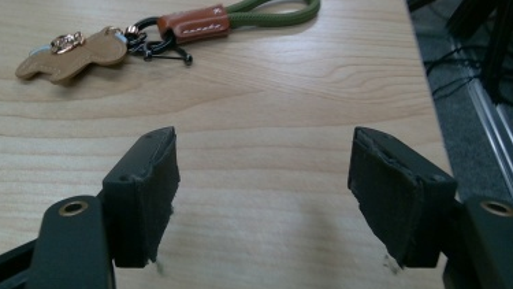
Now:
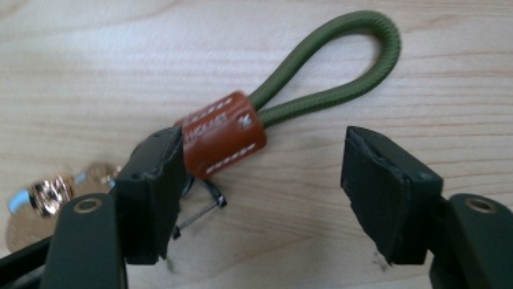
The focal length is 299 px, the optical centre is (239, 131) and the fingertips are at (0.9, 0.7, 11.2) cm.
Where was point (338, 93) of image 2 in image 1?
[283, 17]
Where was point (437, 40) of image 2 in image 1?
[343, 4]
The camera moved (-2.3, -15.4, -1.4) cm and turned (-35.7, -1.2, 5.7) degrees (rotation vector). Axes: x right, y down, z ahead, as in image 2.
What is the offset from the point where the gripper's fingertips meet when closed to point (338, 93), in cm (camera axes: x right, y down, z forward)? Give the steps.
Match in image 1: (283, 17)
Lens distortion: small
Corrected for the turn = (283, 17) rotated by (35.7, 1.2, -5.7) degrees = (289, -333)
Parallax in y = -333 − 93 = -426 px
Pixels from centre = -333 − 131 = -464 px
Depth = (focal length × move down − pixels from centre × move ahead) / parallax = (299 × (-15.4) − (-464) × (-1.4)) / (-426) = (-4604.6 − 649.6) / (-426) = -5254.2 / (-426) = 12.3 cm
Right of the camera = (x − centre x) × depth / focal length = (338 − 239) × 12.3 / 299 = 4.1 cm
Down from the camera = (y − centre y) × depth / focal length = (93 − 131) × 12.3 / 299 = -1.6 cm
Offset = (right, down, depth) − fingertips = (4.1, -1.6, 12.3) − (0.9, 0.7, 11.2) = (3.2, -2.3, 1.1) cm
Between the fingers? no
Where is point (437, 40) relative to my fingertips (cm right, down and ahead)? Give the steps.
Match in image 1: (343, 4)
Lens distortion: small
Corrected for the turn = (343, 4) rotated by (35.7, 1.2, -5.7) degrees = (399, -391)
Parallax in y = -391 − 40 = -431 px
Pixels from centre = -391 − 131 = -522 px
Depth = (focal length × move down − pixels from centre × move ahead) / parallax = (299 × (-15.4) − (-522) × (-1.4)) / (-431) = (-4604.6 − 730.8) / (-431) = -5335.4 / (-431) = 12.4 cm
Right of the camera = (x − centre x) × depth / focal length = (437 − 239) × 12.4 / 299 = 8.2 cm
Down from the camera = (y − centre y) × depth / focal length = (40 − 131) × 12.4 / 299 = -3.8 cm
Offset = (right, down, depth) − fingertips = (8.2, -3.8, 12.4) − (0.9, 0.7, 11.2) = (7.3, -4.5, 1.2) cm
Between the fingers? no
